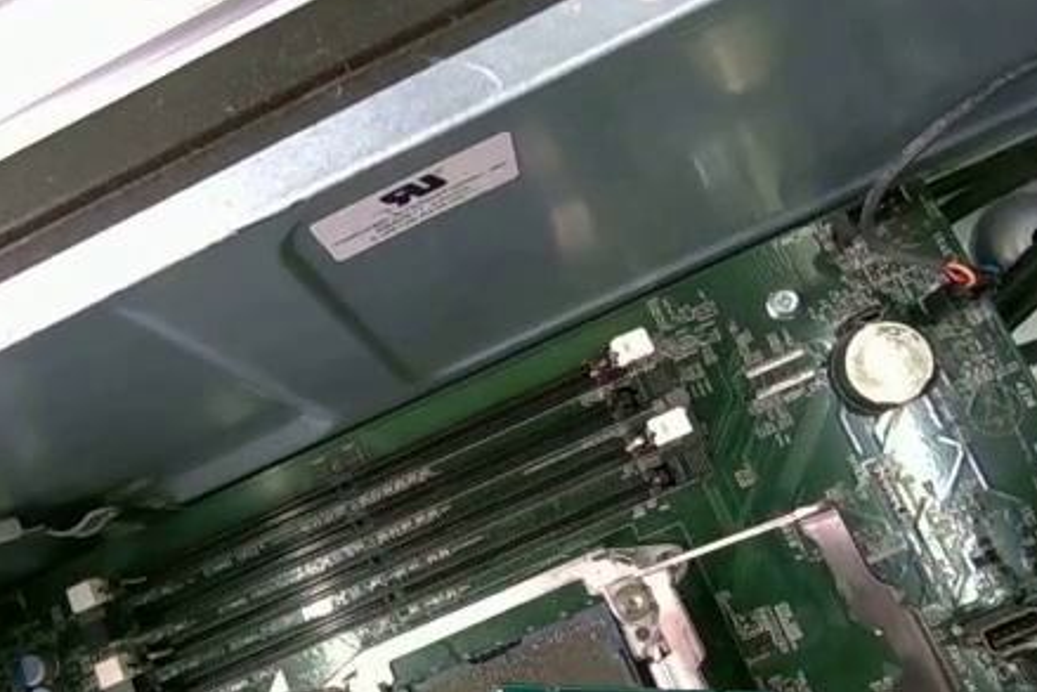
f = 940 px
The span of the coin battery near x=884, y=362 from edge to edge is two centimetres.
